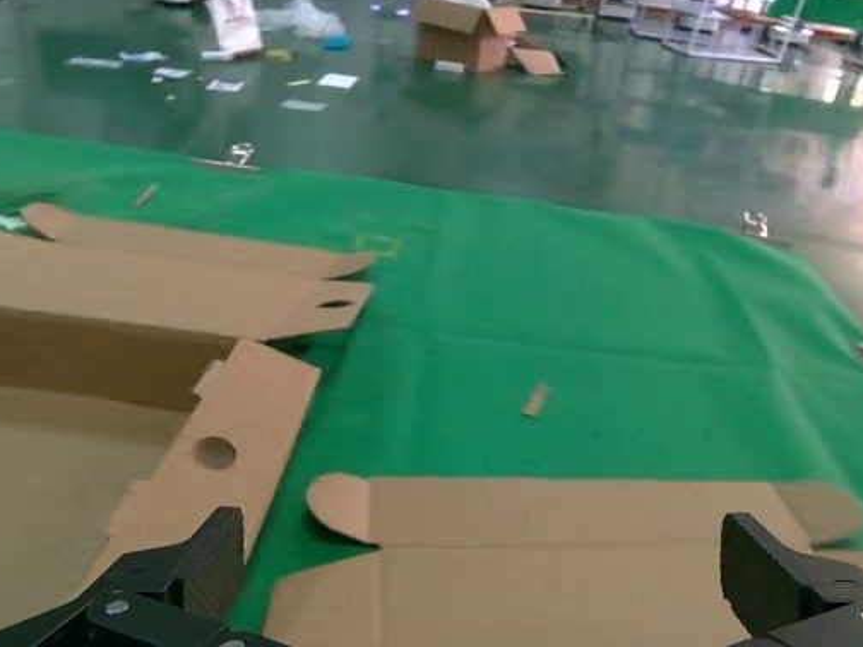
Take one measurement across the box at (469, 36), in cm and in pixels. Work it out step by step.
Real size ≈ 57.6 cm
Opposite edges: (418, 29), (510, 43)
Size in pixels = √((510 − 418)² + (43 − 29)²) = 93 px
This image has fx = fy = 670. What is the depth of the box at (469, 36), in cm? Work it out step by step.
Depth = focal length × real size / size in pixels = 670 × 57.6 / 93 = 415.0 cm
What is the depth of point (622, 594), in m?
0.331
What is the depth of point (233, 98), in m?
3.296
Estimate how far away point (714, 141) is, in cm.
363.8
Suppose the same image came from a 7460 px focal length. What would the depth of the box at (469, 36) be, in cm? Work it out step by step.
Depth = focal length × real size / size in pixels = 7460 × 57.6 / 93 = 4620.4 cm
